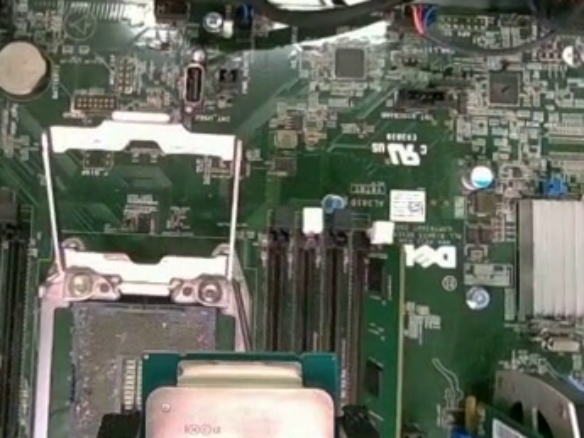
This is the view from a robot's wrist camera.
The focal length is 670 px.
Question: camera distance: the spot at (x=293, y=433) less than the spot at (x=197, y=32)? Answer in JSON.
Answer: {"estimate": true}

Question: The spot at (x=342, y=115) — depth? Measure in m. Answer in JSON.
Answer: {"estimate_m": 0.253}

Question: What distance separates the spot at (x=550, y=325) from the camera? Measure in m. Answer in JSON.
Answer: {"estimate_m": 0.261}

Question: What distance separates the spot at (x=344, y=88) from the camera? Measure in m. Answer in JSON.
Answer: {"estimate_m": 0.254}

